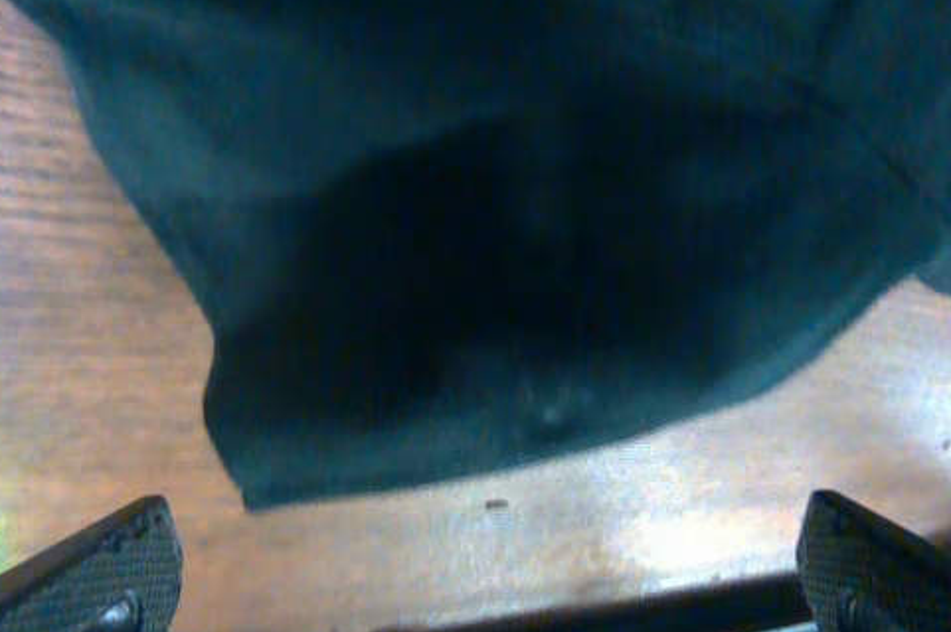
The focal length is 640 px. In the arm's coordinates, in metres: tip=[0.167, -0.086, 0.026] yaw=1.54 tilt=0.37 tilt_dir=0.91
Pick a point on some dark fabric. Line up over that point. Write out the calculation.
Dark fabric: at (534, 180)
Where the gripper would land: (473, 487)
Error right in the image ≈ 0.018 m
Error up in the image ≈ 0.039 m
Image right, in the arm's axes = (cos(yaw), sin(yaw)) = (cos(1.54), sin(1.54)) = (0.031, 1.000)
Image up, in the arm's axes = (-sin(yaw), cos(yaw)) = (-1.000, 0.031)
Move = error right · image right + error up · image up = 0.018 · (0.031, 1.000) + 0.039 · (-1.000, 0.031) = (-0.038, 0.019) m
New position = tip + move = (0.167, -0.086) + (-0.038, 0.019) = (0.129, -0.067) m
Distance to move = √((-0.038)² + 0.019²) = 0.042 m
Already lined up (within 0.02 m)? 0.042 ≥ 0.02, so no
